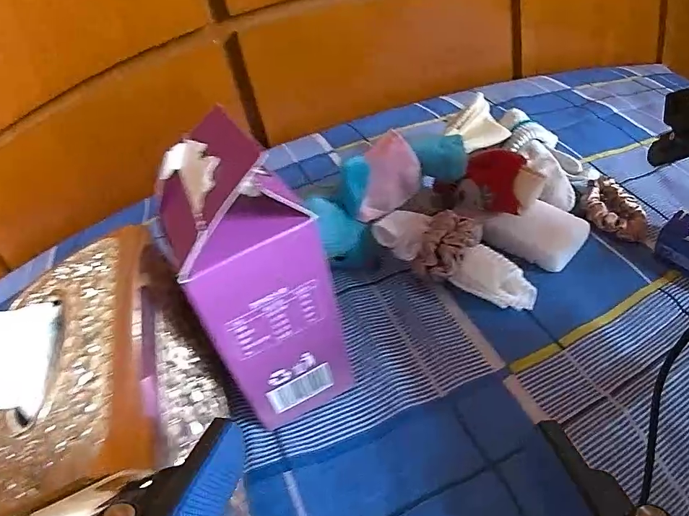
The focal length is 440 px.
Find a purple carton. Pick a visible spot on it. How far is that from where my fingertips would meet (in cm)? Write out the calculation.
Where the fingertips would meet: pixel (383, 418), depth ≈ 13.1 cm
Purple carton: pixel (248, 257), depth ≈ 16.3 cm
Forward = object depth − fingertip depth = 16.3 − 13.1 = 3.2 cm
Right of the fingertips ≈ -5.1 cm
Down from the fingertips ≈ -5.2 cm
Straight-line distance = √(forward² + right² + down²) = √(3.2² + (-5.1)² + (-5.2)²) = 8.0 cm
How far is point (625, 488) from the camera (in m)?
0.181
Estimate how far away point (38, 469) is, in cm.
11.8
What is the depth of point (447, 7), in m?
0.461
